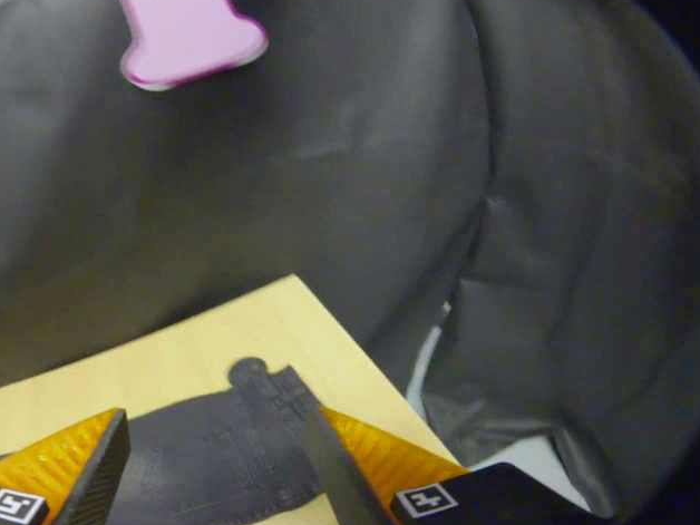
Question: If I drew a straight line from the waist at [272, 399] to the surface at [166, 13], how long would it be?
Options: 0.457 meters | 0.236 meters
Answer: 0.457 meters

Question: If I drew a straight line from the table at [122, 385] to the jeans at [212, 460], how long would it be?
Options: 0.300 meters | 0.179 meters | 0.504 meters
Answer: 0.179 meters

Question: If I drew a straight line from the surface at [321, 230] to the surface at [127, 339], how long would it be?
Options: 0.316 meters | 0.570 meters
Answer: 0.316 meters

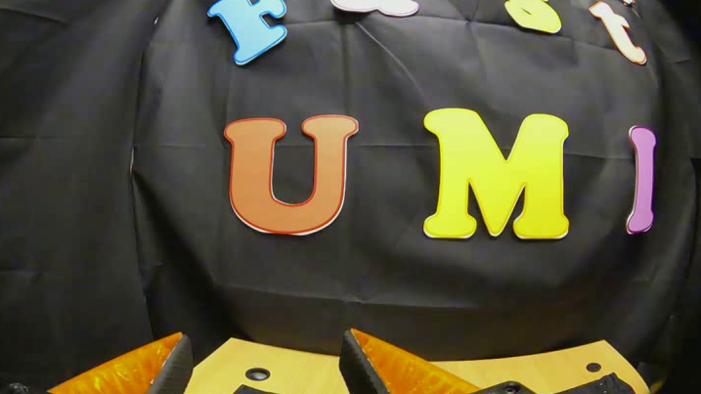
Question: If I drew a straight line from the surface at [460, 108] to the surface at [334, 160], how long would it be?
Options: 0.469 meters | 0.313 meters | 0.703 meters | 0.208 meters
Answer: 0.313 meters

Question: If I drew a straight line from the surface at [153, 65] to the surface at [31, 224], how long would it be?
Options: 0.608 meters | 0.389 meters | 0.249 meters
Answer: 0.608 meters

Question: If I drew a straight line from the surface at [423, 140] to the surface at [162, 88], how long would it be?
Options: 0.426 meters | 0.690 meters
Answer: 0.690 meters

